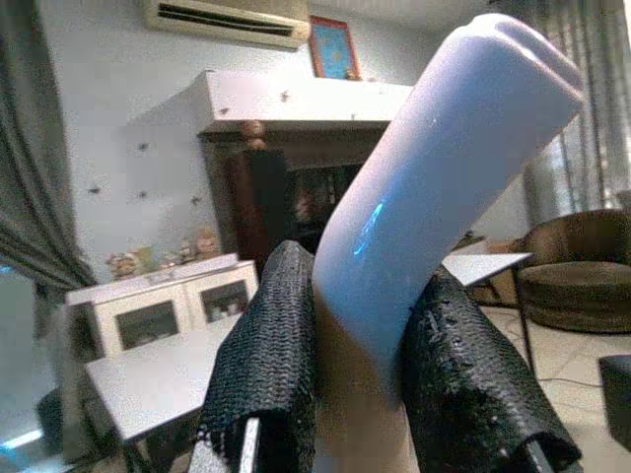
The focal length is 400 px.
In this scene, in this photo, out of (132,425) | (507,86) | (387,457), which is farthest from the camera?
(132,425)

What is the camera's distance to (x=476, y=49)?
0.208 ft

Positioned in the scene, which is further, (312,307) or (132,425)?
(132,425)

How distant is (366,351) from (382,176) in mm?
31

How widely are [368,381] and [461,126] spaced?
48 millimetres

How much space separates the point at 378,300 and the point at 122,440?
0.884 metres

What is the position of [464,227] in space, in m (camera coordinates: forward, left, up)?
(0.071, -0.027, 0.001)

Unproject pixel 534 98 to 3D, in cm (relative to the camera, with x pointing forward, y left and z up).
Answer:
(6.3, -3.5, 2.2)

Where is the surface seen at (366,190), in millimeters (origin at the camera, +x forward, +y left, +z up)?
(70, -9, 8)

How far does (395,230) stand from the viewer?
6.8 centimetres

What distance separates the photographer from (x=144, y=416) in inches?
32.74

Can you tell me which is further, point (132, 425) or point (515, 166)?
point (132, 425)

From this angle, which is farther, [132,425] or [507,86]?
[132,425]

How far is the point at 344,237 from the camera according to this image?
73mm

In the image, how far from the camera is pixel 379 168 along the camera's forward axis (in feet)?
0.227

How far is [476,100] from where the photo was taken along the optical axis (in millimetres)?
64

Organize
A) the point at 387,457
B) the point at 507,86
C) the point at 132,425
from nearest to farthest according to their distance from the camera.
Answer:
the point at 507,86, the point at 387,457, the point at 132,425

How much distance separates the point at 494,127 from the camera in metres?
0.065

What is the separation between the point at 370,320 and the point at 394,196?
0.022 metres

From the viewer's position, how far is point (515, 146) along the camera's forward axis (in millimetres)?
67

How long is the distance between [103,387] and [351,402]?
109.1 centimetres

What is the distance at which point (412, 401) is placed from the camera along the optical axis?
6.5 cm
